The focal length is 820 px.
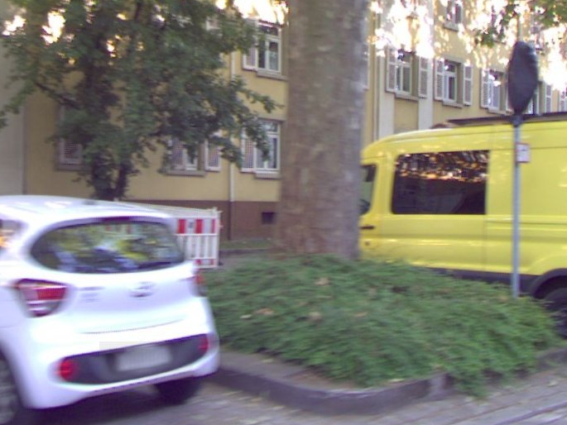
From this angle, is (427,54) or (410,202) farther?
(427,54)

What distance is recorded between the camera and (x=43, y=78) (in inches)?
748

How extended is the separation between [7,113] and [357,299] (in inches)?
526

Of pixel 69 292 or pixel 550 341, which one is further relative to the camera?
pixel 550 341

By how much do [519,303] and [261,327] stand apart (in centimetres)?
271

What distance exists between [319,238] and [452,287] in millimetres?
1343

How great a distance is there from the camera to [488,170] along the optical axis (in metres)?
9.93

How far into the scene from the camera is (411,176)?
35.2 ft

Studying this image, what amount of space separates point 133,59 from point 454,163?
23.5ft

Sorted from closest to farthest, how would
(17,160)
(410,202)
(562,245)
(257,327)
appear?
(257,327), (562,245), (410,202), (17,160)

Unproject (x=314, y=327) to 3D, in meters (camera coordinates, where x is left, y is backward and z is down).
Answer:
(-0.24, -6.80, 0.90)

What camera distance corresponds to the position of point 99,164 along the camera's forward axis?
17866mm

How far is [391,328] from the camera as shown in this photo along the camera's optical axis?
668cm

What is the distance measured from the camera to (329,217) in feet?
27.5

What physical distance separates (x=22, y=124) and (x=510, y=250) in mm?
12493

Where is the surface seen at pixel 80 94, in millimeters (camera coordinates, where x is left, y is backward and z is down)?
(4517, -17865, -2539)

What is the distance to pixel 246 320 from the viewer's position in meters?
7.26

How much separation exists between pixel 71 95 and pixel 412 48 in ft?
49.0

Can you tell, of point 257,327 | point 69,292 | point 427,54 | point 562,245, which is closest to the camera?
point 69,292

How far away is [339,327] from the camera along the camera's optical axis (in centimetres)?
668

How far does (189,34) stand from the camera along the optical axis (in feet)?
60.3

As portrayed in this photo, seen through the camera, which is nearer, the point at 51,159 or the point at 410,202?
the point at 410,202

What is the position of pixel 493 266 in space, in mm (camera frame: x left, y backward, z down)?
(-2368, -9867, 592)
